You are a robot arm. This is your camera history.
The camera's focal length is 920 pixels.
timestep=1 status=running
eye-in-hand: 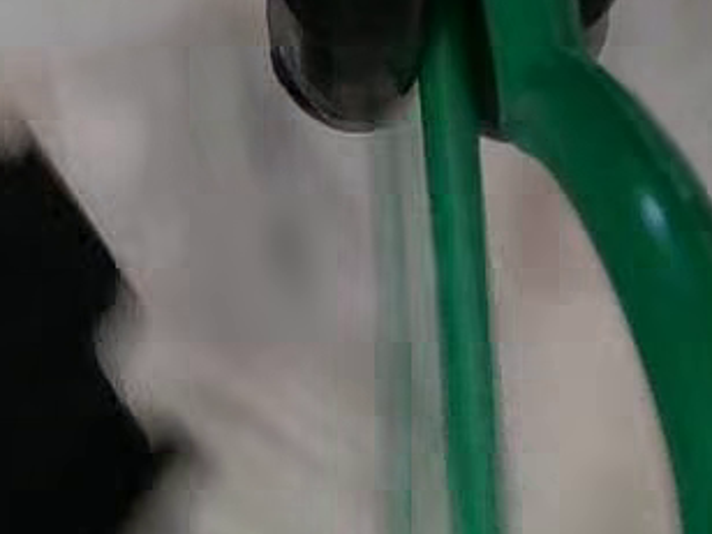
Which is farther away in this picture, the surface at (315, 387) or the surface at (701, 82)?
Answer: surface at (315, 387)
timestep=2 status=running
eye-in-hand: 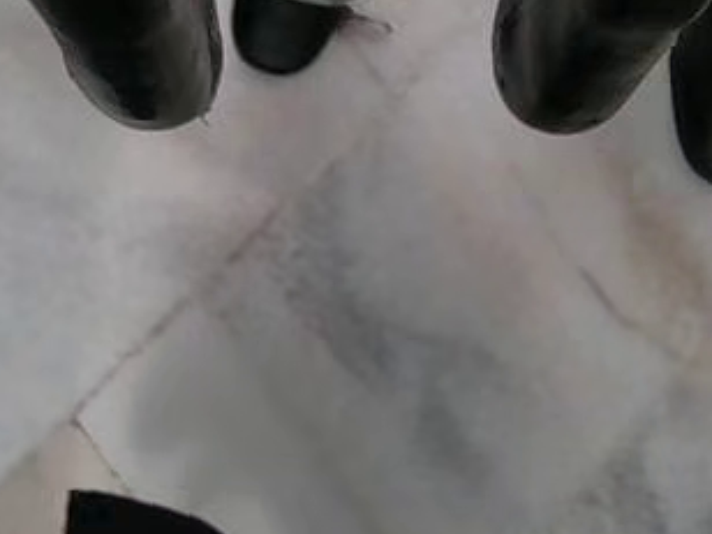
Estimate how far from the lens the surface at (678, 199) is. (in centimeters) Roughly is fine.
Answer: 63
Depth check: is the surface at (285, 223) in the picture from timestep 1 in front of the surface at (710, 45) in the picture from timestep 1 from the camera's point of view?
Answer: No.
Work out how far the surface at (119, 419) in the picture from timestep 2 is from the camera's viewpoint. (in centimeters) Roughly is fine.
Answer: 60
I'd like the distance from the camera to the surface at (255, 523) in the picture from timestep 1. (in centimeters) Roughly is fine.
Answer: 84
